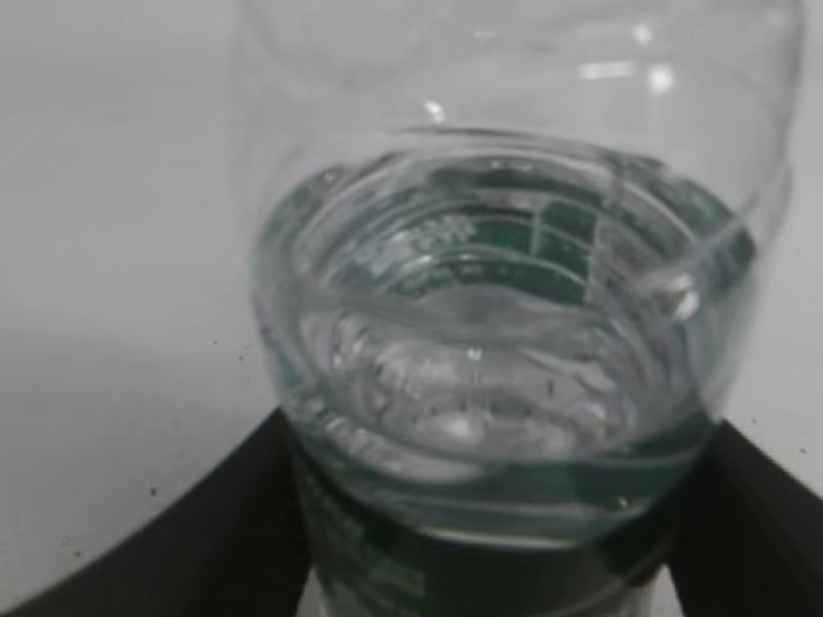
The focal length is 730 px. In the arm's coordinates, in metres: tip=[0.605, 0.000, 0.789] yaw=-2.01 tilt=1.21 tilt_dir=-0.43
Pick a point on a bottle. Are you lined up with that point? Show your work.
Bottle: pixel (504, 276)
Where the gripper would land if lowered straight down: (489, 559)
Gap right in the picture ≈ 0.005 m
Gap up in the picture ≈ 0.082 m
Picture right, in the arm's axes = (cos(yaw), sin(yaw)) = (cos(-2.01), sin(-2.01)) = (-0.425, -0.905)
Picture up, in the arm's axes = (-sin(yaw), cos(yaw)) = (0.905, -0.425)
Move = gap right * picture right + gap up * picture up = 0.005 * (-0.425, -0.905) + 0.082 * (0.905, -0.425) = (0.072, -0.039) m
Goal = tip + move = (0.605, 0.000) + (0.072, -0.039) = (0.677, -0.039) m
Distance to move = sqrt(0.072^2 + (-0.039)^2) = 0.082 m
Lined up (within 0.02 m)? 0.082 >= 0.02, so no
